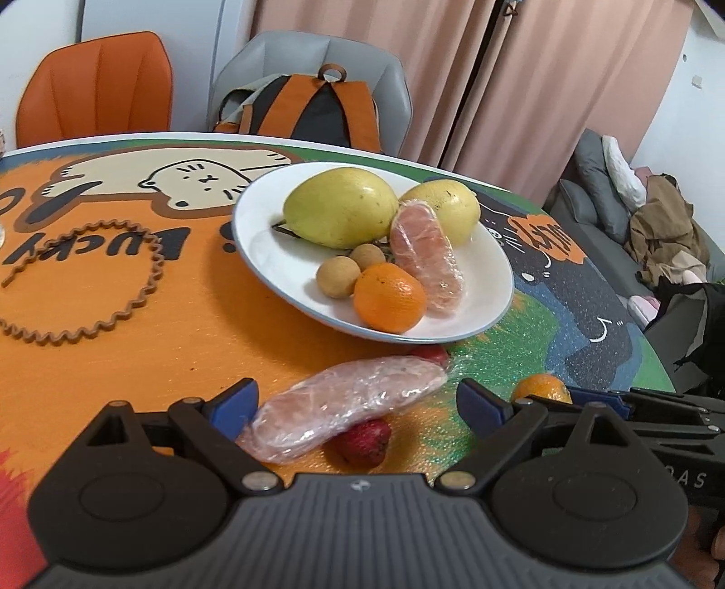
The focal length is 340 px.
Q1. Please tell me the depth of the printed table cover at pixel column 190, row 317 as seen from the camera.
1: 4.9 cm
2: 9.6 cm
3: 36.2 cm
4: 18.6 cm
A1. 4

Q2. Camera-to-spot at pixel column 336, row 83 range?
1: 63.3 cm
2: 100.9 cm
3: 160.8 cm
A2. 1

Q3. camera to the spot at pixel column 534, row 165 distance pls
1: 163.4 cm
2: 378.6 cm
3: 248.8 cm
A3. 1

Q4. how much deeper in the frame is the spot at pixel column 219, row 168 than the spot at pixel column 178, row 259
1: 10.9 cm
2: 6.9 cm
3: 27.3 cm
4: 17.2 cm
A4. 1

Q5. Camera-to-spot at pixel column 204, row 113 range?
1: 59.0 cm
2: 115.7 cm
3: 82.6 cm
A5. 3

